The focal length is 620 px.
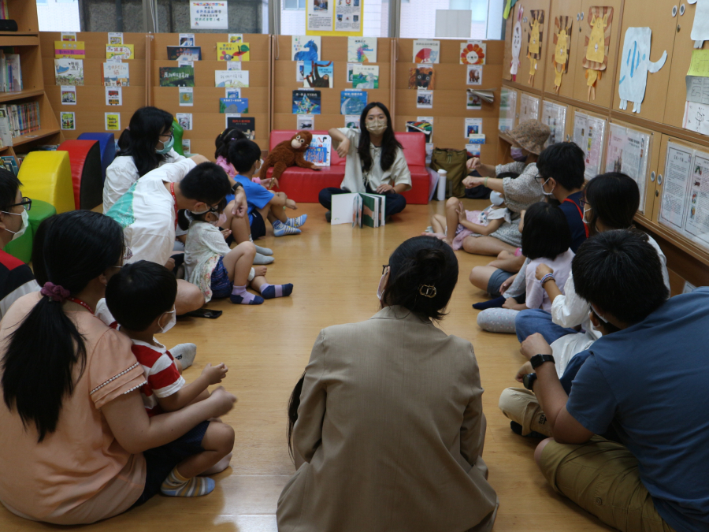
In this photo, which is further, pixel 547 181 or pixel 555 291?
pixel 547 181

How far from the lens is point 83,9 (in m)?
6.62

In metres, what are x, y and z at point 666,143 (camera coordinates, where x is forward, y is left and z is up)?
(2.90, -1.46, 0.57)

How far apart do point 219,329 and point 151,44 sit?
14.9ft

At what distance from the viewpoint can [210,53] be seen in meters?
6.61

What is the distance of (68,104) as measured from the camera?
6621mm

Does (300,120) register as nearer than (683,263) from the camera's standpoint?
No

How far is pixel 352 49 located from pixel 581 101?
323 cm

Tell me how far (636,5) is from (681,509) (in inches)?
105

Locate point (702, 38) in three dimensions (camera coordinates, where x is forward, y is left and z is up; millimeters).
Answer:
(2555, -1432, 938)

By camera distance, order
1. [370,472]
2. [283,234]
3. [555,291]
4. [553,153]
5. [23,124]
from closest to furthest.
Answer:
[370,472] → [555,291] → [553,153] → [283,234] → [23,124]

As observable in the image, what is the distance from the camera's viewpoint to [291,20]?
6762 millimetres

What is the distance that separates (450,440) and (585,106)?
304 centimetres

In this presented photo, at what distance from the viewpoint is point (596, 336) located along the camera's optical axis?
229 cm

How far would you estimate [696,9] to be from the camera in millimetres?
2611

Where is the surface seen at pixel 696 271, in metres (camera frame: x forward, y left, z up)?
(2.74, -1.51, -0.02)

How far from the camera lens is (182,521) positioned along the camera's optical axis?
1.82 meters

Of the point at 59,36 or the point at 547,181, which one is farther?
the point at 59,36

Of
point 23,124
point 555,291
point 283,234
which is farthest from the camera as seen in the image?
point 23,124

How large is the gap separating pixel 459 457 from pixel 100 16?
6703 millimetres

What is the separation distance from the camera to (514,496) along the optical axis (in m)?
1.96

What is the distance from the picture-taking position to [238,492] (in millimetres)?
1951

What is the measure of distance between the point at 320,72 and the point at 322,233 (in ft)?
8.14
